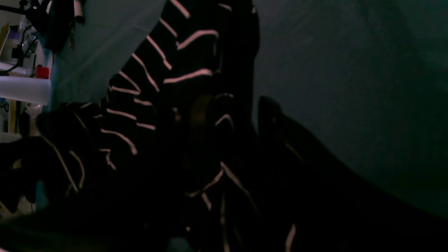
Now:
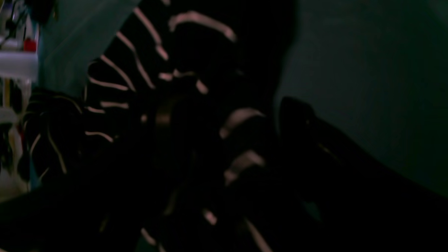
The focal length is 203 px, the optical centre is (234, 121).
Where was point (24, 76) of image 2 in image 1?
[35, 100]
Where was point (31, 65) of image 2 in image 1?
[44, 90]
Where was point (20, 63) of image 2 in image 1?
[36, 88]
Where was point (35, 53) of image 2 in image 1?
[48, 79]
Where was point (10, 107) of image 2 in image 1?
[17, 133]
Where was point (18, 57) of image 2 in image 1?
[34, 83]
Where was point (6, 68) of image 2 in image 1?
[22, 93]
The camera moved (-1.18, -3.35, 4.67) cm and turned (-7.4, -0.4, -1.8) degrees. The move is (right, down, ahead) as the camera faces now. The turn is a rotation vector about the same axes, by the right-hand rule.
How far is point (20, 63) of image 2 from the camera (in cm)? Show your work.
Match in image 1: (36, 88)
Lens distortion: too large to triangulate
Estimated depth ≈ 48.4 cm
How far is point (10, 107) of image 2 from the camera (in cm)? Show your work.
Match in image 1: (17, 133)
Lens distortion: too large to triangulate
Estimated depth ≈ 78.5 cm
